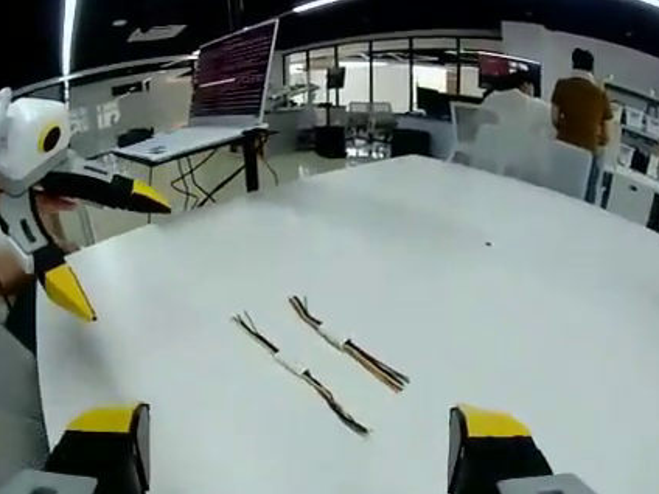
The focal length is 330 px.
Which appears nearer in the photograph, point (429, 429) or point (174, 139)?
point (429, 429)

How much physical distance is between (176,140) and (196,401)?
56.7 centimetres

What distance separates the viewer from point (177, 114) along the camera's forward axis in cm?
503.4

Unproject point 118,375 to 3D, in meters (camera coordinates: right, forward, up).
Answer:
(-0.192, 0.239, -0.117)

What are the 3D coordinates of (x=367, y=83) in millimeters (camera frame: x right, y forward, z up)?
(778, 5636, 3091)

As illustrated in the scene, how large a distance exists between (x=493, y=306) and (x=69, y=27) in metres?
4.945

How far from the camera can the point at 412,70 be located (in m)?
5.017

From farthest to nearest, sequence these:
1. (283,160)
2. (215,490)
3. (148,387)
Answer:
(283,160) → (148,387) → (215,490)

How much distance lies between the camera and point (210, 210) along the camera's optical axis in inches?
25.31

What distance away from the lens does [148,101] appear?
4.711m

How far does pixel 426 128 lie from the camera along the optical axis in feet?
13.520

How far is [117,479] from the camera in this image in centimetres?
5.6

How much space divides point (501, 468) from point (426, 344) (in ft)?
0.771

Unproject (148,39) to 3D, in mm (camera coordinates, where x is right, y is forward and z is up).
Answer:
(-2782, 3926, 3441)

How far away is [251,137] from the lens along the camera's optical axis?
62.9 cm

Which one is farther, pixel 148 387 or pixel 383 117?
pixel 383 117

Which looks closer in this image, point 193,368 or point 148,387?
point 148,387

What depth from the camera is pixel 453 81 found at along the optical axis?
4.974 metres

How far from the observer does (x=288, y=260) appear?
17.50 inches

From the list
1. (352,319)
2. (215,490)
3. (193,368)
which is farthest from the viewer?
(352,319)

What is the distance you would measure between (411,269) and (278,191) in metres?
0.424

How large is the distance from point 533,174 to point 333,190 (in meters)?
0.725

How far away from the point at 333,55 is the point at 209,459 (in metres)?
6.761
